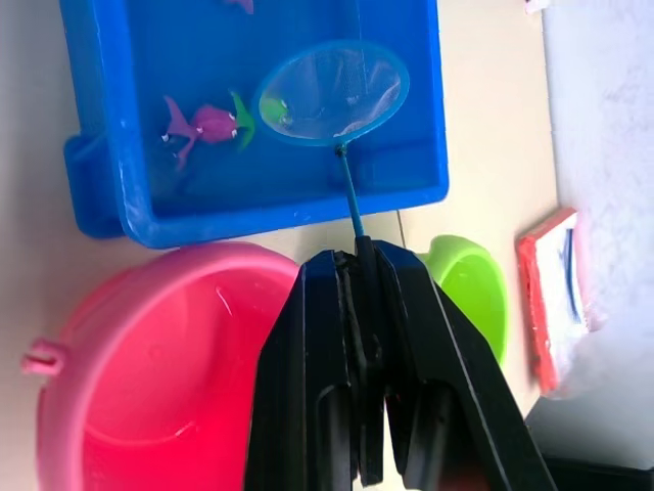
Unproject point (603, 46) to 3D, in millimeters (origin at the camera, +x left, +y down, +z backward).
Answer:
(-391, -275, -557)

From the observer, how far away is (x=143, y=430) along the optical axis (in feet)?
0.620

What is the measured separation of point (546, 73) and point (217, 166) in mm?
545

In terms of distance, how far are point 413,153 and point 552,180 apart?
0.427 meters

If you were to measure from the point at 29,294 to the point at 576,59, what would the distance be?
70.8 cm

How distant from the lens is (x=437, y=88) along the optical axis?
0.242 m

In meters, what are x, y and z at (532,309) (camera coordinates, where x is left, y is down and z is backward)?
(-0.266, 0.087, -0.512)

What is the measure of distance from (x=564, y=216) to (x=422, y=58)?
1.437ft

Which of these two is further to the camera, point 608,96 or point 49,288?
point 608,96

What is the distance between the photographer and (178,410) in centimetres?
20.0

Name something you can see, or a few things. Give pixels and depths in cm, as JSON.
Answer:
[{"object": "green fish", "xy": [271, 107], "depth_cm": 20.2}]

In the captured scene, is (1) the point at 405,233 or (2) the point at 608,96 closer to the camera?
(1) the point at 405,233

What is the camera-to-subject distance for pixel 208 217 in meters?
0.146

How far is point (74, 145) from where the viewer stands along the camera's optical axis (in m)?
0.170

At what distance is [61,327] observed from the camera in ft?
0.561

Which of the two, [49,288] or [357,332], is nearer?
[357,332]

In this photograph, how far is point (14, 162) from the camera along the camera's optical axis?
0.161 m

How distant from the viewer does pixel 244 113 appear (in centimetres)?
21.8
